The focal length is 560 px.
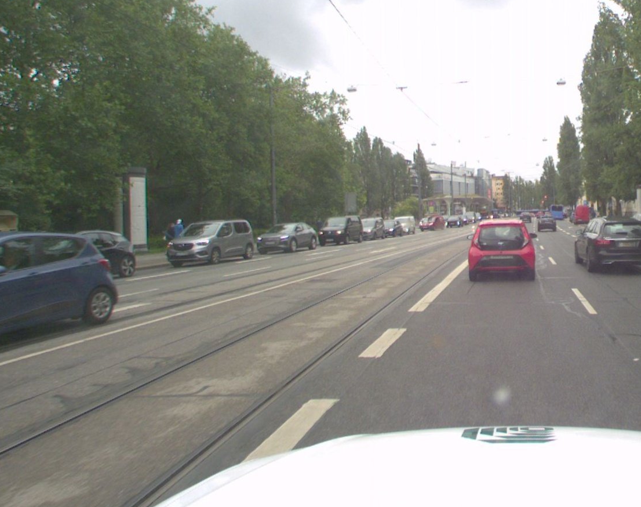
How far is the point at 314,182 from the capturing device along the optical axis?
2677 inches

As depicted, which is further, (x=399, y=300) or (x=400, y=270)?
(x=400, y=270)

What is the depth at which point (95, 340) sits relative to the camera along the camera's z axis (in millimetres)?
8759

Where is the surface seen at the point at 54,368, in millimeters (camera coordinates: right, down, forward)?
(-2579, 1152, 7140)

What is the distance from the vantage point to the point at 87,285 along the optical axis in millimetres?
10176

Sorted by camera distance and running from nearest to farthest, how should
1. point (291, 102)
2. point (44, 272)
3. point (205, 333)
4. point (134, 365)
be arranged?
point (134, 365) < point (205, 333) < point (44, 272) < point (291, 102)

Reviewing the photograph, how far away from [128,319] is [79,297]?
2.69ft

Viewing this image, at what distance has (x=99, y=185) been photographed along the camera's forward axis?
30.1 metres

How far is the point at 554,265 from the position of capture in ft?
52.3

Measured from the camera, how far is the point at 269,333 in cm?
827

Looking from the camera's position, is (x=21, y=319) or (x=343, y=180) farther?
(x=343, y=180)

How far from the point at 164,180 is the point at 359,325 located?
41423mm

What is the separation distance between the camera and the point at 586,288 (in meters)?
10.6

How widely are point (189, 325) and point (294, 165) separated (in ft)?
170

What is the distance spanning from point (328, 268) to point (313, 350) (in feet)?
38.2

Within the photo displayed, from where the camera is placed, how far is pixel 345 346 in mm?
7037

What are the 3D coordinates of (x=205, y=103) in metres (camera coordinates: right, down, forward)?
(-7.61, -10.72, 44.45)

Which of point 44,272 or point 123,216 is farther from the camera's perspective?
point 123,216

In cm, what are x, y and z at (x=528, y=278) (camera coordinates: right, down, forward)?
(492, 64, 1280)

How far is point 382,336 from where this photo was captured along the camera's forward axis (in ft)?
24.4

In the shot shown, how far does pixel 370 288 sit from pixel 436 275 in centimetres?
246

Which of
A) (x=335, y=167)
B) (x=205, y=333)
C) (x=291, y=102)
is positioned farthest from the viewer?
(x=335, y=167)

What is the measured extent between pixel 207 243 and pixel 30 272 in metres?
15.8
